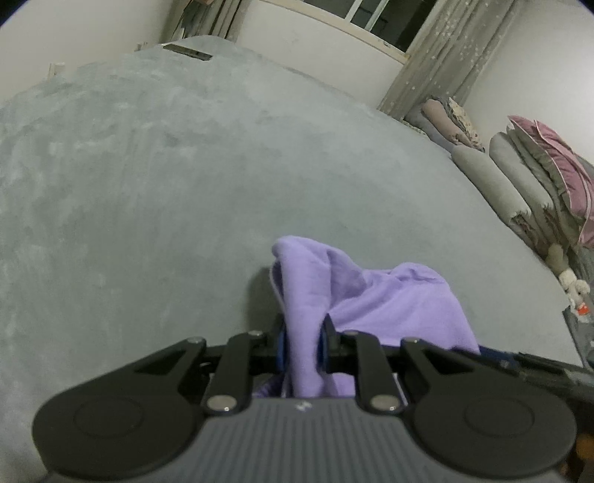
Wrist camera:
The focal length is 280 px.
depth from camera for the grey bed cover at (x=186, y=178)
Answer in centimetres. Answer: Approximately 22.5cm.
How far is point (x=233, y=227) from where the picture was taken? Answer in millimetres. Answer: 211mm or so.
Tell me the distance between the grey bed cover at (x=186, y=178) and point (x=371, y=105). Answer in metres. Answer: Around 2.592m, point to point.
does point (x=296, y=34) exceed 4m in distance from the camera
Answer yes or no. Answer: no
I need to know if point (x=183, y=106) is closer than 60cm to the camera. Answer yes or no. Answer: yes
